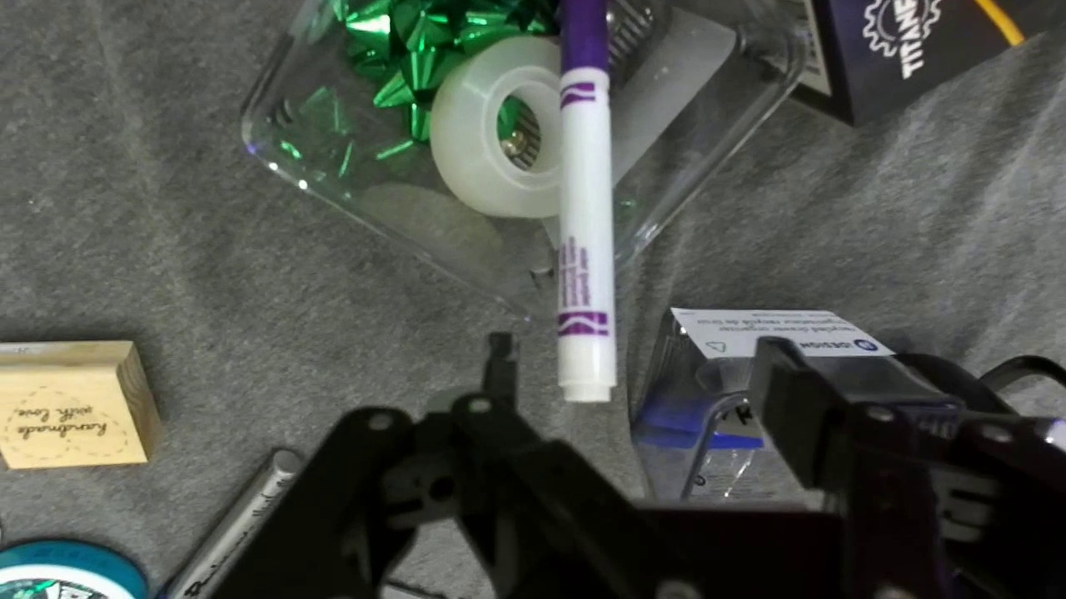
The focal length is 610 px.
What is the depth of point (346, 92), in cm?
21.0
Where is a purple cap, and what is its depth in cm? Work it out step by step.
Pixel: (594, 36)
Edges: (562, 36), (607, 35)
Span in the image = sqrt((607 - 562)^2 + (36 - 35)^2) = 45 px
Physical span ≈ 1.3 cm
Depth = focal length * physical span / span in the image = 610 * 1.3 / 45 = 17.6 cm
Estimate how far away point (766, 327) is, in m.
0.261
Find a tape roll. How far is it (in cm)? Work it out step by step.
Pixel: (512, 69)
Edges: (495, 44), (495, 215)
Span in the image = 215 - 44 = 171 px
Physical span ≈ 5.1 cm
Depth = focal length * physical span / span in the image = 610 * 5.1 / 171 = 18.2 cm
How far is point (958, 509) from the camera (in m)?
0.115
